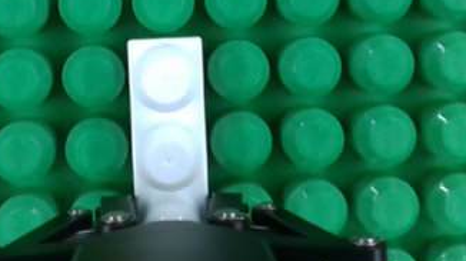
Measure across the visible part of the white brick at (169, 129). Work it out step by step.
Real span ≈ 2.0 cm
Edges: (130, 131), (204, 128)
Span in the image = √((204 − 130)² + (131 − 128)²) = 74 px
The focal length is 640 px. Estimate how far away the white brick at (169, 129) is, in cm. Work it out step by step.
Distance from the camera = focal length × real span ÷ span in the image = 640 × 2.0 ÷ 74 = 17.3 cm
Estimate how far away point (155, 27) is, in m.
0.22
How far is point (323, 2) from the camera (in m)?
0.22
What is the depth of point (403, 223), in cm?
22.0
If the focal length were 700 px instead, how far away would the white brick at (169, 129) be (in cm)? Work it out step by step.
Distance from the camera = focal length × real span ÷ span in the image = 700 × 2.0 ÷ 74 = 18.9 cm
